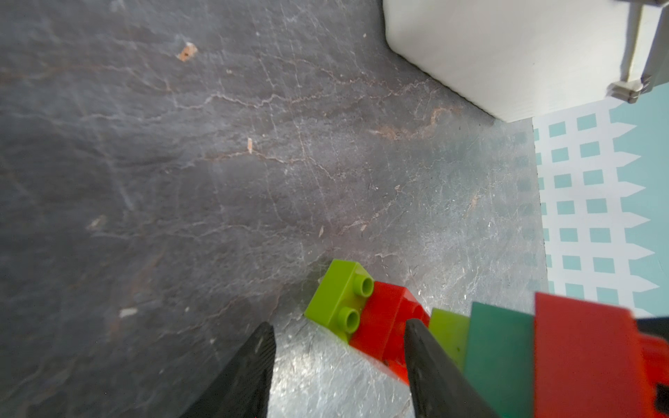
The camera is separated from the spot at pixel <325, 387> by 4.7 inches.
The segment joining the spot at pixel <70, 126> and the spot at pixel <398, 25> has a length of 7.2 inches.
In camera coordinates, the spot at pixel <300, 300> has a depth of 4.5 inches.
